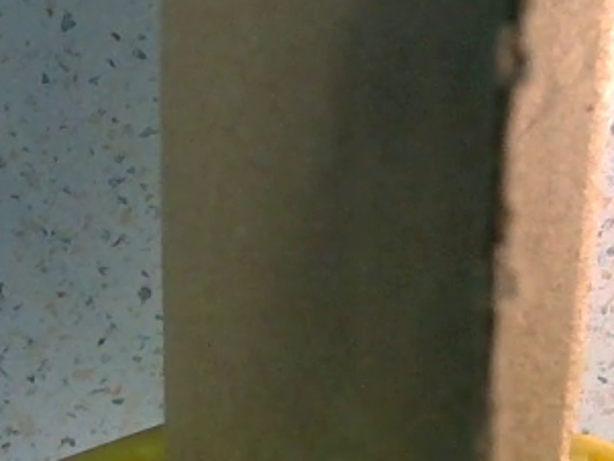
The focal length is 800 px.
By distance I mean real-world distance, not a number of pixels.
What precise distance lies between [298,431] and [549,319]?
0.073ft

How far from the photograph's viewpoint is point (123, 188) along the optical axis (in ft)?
0.669

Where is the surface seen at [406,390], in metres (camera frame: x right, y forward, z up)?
(0.008, 0.061, -0.012)

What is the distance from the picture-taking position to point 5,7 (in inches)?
7.52

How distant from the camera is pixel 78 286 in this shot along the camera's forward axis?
209 mm

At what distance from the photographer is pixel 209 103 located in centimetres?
6.7

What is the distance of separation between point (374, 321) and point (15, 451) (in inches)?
7.30

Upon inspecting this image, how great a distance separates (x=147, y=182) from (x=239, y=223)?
143 millimetres

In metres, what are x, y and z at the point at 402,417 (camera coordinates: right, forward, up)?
(0.007, 0.061, -0.014)

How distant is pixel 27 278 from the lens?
0.680 ft

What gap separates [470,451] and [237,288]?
0.023 m

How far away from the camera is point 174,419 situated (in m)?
0.076

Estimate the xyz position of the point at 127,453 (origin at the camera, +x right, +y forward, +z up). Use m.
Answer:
(-0.018, 0.085, -0.023)

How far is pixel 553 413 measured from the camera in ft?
0.212

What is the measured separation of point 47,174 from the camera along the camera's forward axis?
0.202 m

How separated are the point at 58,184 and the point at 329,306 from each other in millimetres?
155

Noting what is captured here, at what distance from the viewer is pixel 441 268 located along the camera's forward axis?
0.058 meters
